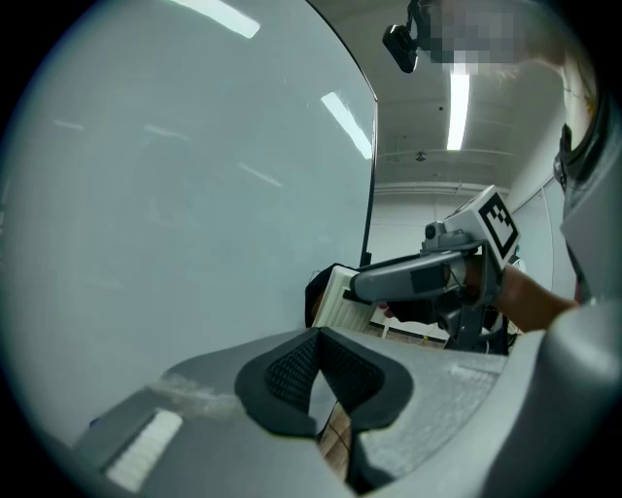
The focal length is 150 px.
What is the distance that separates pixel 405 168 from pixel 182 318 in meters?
3.056

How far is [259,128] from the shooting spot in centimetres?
10.6

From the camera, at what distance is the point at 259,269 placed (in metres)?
0.135

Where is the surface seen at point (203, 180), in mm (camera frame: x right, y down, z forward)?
(-78, -51, 85)

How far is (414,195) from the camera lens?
7.536 ft

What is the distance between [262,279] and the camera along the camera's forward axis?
140 millimetres

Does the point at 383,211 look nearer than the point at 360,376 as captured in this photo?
No

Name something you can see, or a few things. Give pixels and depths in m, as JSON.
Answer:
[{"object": "eraser", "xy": [335, 297], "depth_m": 0.133}]

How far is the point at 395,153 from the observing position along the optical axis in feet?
6.462

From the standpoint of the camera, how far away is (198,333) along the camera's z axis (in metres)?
0.093

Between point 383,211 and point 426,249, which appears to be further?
point 383,211

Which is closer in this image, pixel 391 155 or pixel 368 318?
pixel 368 318

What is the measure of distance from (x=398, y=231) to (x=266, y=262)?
2.733m

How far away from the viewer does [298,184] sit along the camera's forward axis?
0.157 m

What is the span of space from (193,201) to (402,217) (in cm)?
289.3

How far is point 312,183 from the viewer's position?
0.570ft

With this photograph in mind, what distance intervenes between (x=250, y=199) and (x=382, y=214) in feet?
9.444

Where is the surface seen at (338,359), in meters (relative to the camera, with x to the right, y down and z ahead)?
(0.016, 0.066, 0.077)
